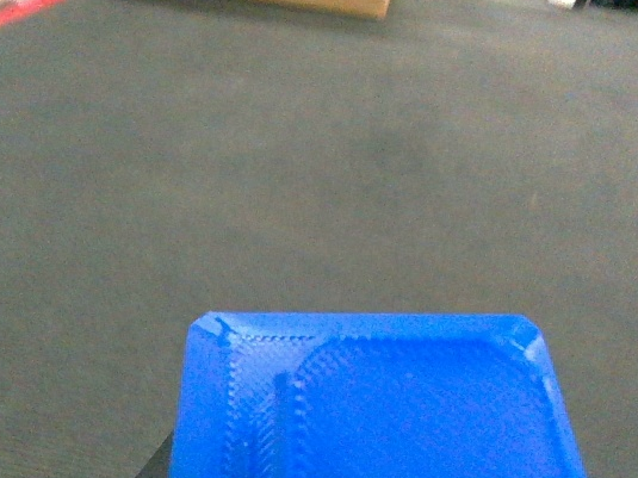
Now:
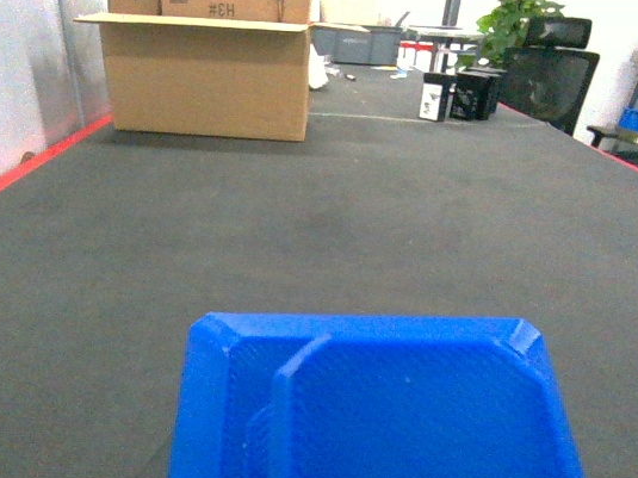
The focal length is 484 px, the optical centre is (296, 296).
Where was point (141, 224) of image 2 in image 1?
[117, 122]
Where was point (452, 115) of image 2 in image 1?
[596, 0]
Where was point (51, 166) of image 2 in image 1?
[31, 22]
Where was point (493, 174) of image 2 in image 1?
out of view
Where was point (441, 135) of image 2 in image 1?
[581, 28]
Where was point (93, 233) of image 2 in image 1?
[43, 129]
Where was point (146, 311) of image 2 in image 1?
[62, 285]
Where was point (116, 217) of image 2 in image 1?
[86, 107]
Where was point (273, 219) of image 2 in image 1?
[317, 133]
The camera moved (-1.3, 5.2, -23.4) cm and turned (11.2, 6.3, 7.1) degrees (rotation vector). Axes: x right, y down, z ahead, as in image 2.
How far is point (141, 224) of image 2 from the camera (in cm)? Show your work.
In image 1: (117, 122)
Lens distortion: small
Corrected for the turn = (117, 122) rotated by (-11.2, -6.3, -7.1) degrees = (49, 243)
Parallax in x = 49 - 141 = -92 px
Pixels from centre = 49 - 296 = -247 px
Depth = (focal length * move right - pixels from centre * move ahead) / parallax = (484 * (-1.3) - (-247) * (-23.4)) / (-92) = (-629.2 - 5779.8) / (-92) = -6409 / (-92) = 69.7 cm
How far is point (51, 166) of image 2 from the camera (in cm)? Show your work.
In image 1: (31, 22)
Lens distortion: small
Corrected for the turn = (31, 22) rotated by (-11.2, -6.3, -7.1) degrees = (-44, 158)
Parallax in x = -44 - 51 = -95 px
Pixels from centre = -44 - 296 = -340 px
Depth = (focal length * move right - pixels from centre * move ahead) / parallax = (484 * (-1.3) - (-340) * (-23.4)) / (-95) = (-629.2 - 7956) / (-95) = -8585.2 / (-95) = 90.4 cm
